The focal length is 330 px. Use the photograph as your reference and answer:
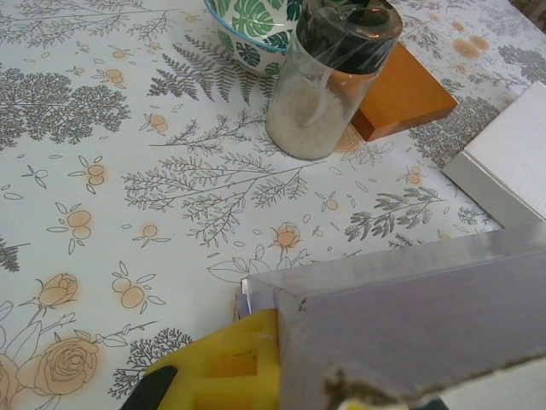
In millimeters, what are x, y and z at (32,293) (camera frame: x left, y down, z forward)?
(132, 48, 178)

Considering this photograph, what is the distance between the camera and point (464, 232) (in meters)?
0.28

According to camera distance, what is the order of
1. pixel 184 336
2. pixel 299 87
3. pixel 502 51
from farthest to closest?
pixel 502 51 > pixel 299 87 > pixel 184 336

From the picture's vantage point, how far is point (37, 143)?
223 millimetres

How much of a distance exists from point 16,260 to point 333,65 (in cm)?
21.3

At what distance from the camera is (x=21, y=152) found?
0.22 metres

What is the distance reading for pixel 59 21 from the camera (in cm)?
28.5

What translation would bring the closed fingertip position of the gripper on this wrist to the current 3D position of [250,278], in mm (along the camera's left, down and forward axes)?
(18, 11, 116)

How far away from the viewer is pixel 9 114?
0.750 feet

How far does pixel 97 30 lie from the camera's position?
0.29m

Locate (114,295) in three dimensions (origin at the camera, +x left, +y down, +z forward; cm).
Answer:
(9.2, 5.1, 18.7)

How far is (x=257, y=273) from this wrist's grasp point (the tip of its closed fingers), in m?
0.12

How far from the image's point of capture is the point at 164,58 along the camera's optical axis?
29.3cm

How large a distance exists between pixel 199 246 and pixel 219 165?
0.221ft

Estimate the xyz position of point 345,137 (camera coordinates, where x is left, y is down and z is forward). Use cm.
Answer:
(-6.3, -6.1, 29.8)

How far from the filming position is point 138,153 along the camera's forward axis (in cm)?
23.8

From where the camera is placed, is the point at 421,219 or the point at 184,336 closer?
the point at 184,336

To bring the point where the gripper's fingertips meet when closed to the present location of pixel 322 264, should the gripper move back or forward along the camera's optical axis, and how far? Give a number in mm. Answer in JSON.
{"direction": "forward", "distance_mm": 122}

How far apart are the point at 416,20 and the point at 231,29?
0.33m

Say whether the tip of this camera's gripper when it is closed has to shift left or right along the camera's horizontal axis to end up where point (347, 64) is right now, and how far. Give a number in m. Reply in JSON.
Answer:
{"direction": "right", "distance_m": 0.041}

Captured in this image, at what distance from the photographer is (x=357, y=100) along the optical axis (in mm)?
226

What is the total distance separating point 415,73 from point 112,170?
308 mm

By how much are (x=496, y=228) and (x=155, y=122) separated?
29.9 cm

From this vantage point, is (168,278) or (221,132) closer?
(168,278)

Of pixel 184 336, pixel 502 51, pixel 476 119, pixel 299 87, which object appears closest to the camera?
pixel 184 336

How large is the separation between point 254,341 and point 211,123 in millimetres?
223

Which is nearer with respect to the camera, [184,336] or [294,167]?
[184,336]
